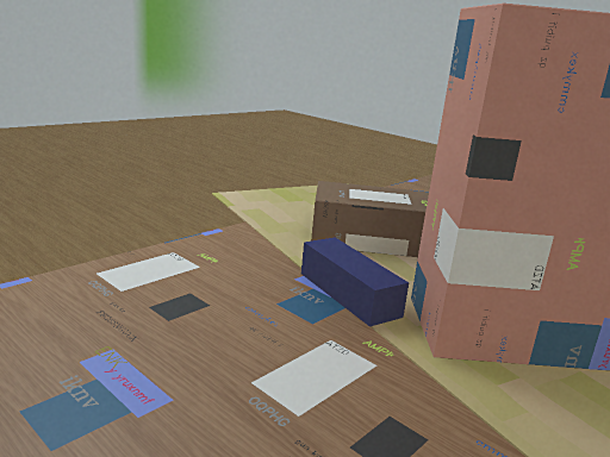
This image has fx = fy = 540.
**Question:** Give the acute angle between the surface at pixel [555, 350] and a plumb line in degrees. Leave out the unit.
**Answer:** 0

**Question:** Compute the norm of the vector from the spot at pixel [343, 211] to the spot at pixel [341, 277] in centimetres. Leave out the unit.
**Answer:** 12.3

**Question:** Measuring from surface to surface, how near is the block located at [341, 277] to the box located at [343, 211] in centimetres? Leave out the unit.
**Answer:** 5.0

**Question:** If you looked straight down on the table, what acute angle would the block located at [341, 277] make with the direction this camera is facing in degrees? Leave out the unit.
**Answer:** 34

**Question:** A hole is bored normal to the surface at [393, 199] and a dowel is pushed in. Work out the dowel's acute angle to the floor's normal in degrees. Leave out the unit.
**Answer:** 0

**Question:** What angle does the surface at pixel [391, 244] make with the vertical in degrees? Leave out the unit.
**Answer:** 0

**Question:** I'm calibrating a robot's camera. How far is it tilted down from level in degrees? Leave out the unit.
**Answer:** 20

